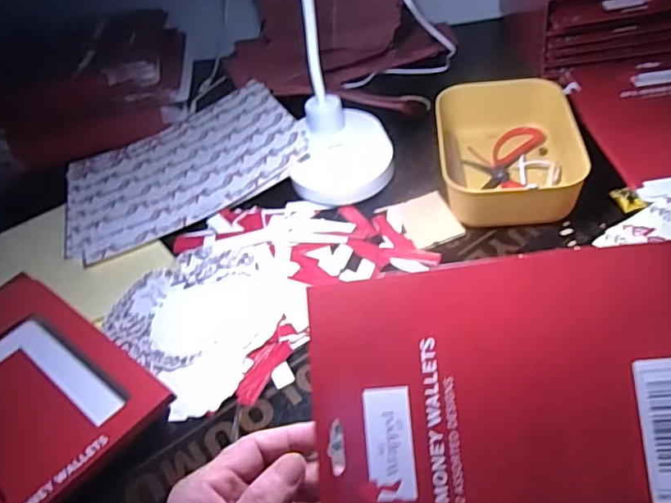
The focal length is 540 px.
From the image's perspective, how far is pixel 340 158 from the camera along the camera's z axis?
0.62 metres

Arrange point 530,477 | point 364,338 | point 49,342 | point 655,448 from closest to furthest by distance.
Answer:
point 655,448
point 530,477
point 364,338
point 49,342

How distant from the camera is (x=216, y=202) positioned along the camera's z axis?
0.62 meters

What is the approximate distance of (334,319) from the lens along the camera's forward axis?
1.069 feet

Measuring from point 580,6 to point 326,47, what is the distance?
12.67 inches

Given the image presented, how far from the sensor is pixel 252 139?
0.67 m

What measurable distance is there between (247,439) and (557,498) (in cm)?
17.5

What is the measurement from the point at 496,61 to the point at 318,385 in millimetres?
775

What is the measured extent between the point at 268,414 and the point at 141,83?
1.608ft

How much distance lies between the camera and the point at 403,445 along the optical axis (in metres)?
0.29

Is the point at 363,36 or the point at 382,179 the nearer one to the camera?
the point at 382,179

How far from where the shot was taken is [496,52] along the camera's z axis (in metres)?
0.91

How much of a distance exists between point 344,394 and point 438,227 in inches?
10.79

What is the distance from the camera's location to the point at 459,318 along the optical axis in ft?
0.98

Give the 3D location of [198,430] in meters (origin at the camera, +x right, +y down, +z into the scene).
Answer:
(-0.108, 0.145, 0.440)

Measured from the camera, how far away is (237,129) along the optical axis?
2.300ft

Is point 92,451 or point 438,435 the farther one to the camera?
point 92,451

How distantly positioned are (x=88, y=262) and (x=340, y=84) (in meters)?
0.40

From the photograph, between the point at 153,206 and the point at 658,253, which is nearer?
the point at 658,253

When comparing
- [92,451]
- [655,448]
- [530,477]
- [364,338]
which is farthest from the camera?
[92,451]

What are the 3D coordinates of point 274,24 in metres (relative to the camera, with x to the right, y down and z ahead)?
(-0.078, -0.307, 0.786)

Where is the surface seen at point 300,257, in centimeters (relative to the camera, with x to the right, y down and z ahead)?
(-3.2, 0.8, 54.7)

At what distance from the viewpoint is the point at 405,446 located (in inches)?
11.58
